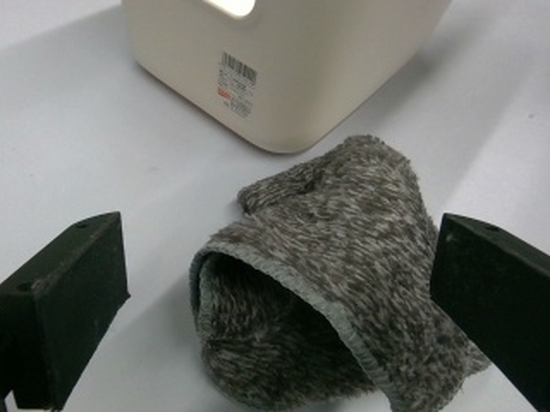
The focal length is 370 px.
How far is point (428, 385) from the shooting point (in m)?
0.118

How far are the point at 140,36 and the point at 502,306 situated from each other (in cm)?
25.9

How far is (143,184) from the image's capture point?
0.224 meters

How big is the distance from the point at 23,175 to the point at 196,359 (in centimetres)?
15.0

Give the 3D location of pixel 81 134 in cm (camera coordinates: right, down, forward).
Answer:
(-12.8, -4.7, 23.7)

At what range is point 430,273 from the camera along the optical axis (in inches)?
5.10

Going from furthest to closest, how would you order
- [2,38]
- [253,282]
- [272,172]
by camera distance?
[2,38] > [272,172] > [253,282]

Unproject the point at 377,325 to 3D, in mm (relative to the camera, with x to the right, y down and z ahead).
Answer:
(30, 35, 112)

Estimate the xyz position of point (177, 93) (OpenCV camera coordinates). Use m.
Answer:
(-0.074, -0.085, 0.276)

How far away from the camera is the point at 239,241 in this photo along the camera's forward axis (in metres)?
0.126

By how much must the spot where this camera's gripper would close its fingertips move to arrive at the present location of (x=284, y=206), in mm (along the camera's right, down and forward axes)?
(3, -7, 40)

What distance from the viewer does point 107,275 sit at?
0.084 meters

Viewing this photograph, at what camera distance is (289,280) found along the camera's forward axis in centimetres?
11.5

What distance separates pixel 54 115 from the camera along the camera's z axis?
0.242 metres

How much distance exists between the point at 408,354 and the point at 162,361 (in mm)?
111

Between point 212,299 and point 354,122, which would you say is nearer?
point 212,299

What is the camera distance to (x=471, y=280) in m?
0.087

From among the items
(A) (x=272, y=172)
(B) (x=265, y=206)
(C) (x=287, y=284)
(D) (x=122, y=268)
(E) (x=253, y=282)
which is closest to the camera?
(D) (x=122, y=268)

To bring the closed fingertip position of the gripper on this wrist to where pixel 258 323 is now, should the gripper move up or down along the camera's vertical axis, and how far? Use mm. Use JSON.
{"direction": "down", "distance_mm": 37}

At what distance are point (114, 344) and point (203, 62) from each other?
0.542ft

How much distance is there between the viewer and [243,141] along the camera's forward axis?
26.0 centimetres

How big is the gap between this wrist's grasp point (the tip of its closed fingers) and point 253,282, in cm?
3.7

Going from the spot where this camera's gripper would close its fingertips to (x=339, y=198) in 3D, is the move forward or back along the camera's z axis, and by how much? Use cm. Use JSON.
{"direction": "forward", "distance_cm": 3.2}

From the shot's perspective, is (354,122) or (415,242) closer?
(415,242)

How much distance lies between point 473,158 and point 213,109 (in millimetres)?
199
